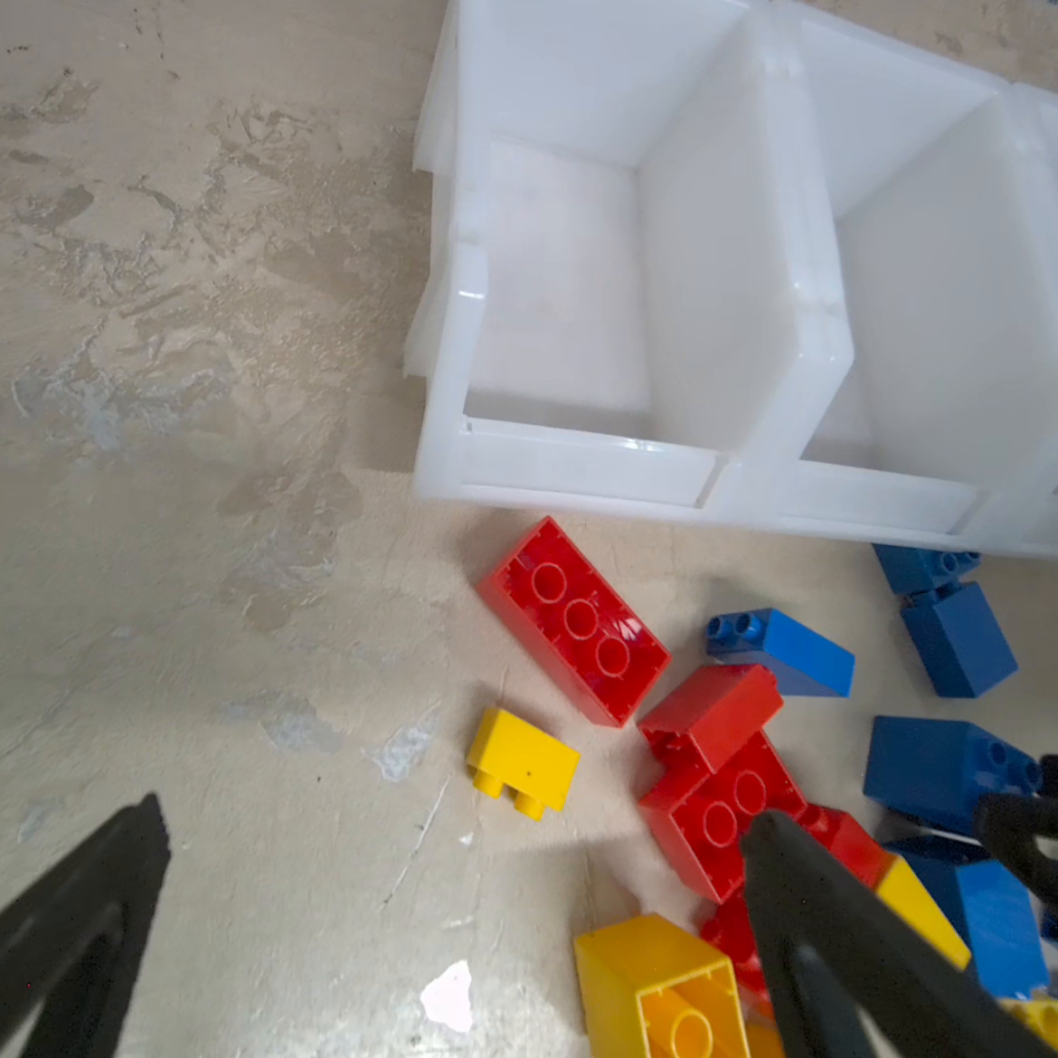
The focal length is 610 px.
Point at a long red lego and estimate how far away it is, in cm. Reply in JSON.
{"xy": [578, 622], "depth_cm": 21.5}
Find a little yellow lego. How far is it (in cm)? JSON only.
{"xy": [521, 760], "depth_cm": 19.9}
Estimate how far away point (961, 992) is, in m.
0.060
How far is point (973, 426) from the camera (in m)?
0.249
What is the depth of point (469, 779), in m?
0.208
